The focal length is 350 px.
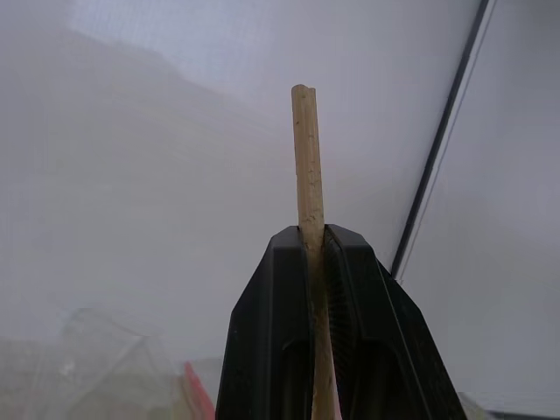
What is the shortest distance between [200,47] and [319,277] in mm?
456

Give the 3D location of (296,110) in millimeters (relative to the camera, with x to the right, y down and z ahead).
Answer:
(5, -32, 110)

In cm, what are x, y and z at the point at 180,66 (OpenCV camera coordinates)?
(-13.2, -19.2, 45.5)

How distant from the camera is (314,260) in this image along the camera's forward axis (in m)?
0.09

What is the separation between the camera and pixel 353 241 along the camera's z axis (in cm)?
8.0

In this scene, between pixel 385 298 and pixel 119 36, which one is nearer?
pixel 385 298

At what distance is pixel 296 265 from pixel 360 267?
14 mm

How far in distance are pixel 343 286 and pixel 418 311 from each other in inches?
0.59

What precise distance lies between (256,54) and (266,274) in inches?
19.20

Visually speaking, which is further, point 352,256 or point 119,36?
point 119,36

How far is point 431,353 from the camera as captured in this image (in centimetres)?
6.1

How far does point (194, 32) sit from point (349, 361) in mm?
487

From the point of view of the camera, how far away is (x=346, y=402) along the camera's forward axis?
0.07 meters

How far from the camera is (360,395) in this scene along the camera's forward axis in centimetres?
6.4

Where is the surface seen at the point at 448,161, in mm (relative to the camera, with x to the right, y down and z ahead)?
(364, -107, 745)

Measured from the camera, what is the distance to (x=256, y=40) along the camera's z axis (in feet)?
1.61

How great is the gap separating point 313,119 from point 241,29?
0.44 m

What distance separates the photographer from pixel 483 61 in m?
0.72

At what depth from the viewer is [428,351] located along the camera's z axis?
0.199ft

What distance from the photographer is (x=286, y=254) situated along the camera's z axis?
0.07 m
